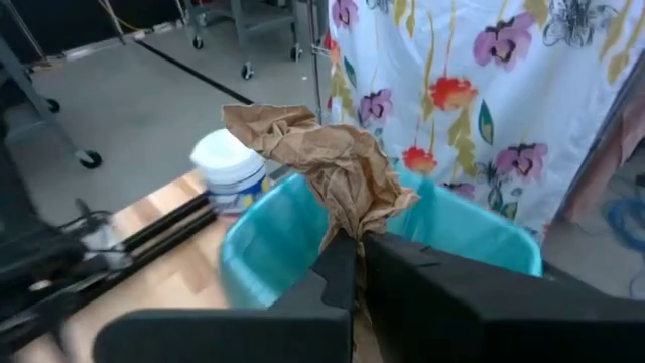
Let me check the distance from the towel at 323,151 to the surface at 603,222. (in centimeters) Digits only.
198

What distance is the surface at 303,41 from the camera at? (in centimeters) Digits only.
319

is the towel at 323,151 further away than 20 cm from cam
Return a boolean.
false

Which is further into the scene, the surface at 243,199 or the surface at 603,222?
surface at 603,222

